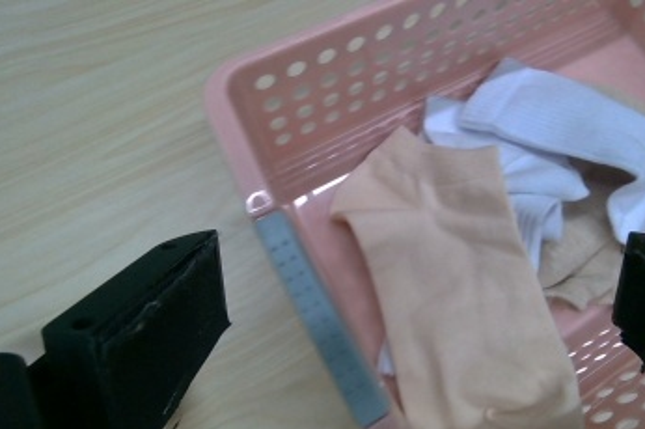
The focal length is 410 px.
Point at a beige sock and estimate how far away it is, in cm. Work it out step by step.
Location: (487, 377)
Edge pixels: (386, 323), (532, 271)
Span in the image = sqrt((532 - 386)**2 + (323 - 271)**2) = 155 px
Real span ~ 7.7 cm
Depth = focal length * real span / span in the image = 410 * 7.7 / 155 = 20.4 cm
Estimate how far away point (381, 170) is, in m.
0.23
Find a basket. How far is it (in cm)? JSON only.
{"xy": [310, 97], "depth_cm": 20.1}
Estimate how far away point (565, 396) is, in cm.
17.6
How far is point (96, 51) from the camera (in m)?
0.25
